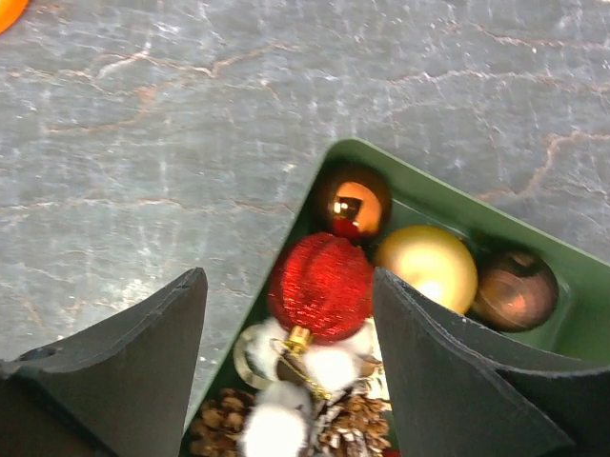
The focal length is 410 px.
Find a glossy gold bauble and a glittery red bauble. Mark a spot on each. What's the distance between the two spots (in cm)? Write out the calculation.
Glossy gold bauble: at (421, 252), depth ≈ 21.1 cm
Glittery red bauble: at (320, 280), depth ≈ 19.2 cm
Offset across the image ≈ 5.4 cm
Depth offset = 21.1 - 19.2 = 1.9 cm
Straight-line distance = √(offset across the image² + depth offset²) = √(5.4² + 1.9²) = 5.7 cm
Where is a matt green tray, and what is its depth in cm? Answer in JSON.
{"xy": [596, 328], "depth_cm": 22.8}
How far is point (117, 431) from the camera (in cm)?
7.4
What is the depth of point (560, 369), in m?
0.060
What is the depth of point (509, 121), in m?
0.267
